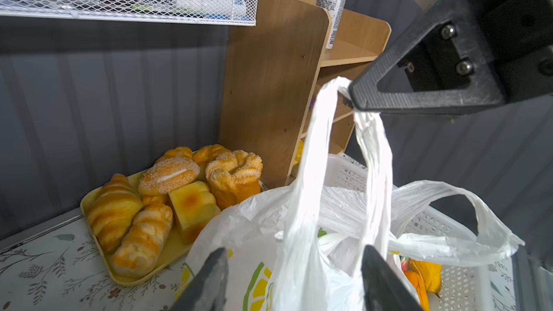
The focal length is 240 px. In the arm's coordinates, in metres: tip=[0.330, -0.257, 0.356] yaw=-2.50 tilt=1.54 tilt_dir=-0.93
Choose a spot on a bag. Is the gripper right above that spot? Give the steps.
Bag: at (277, 278)
Where the gripper would land: (279, 302)
Gap right in the image: about -0.002 m
Gap up in the image: about 0.007 m
Image right, in the arm's axes = (cos(yaw), sin(yaw)) = (cos(-2.50), sin(-2.50)) = (-0.801, -0.598)
Image up, in the arm's axes = (-sin(yaw), cos(yaw)) = (0.598, -0.801)
Move = gap right * image right + gap up * image up = -0.002 * (-0.801, -0.598) + 0.007 * (0.598, -0.801) = (0.006, -0.004) m
Target = tip + move = (0.330, -0.257) + (0.006, -0.004) = (0.336, -0.261) m
Length of the move = sqrt(0.006^2 + (-0.004)^2) = 0.007 m
Lined up (within 0.02 m)? 0.007 < 0.02, so yes
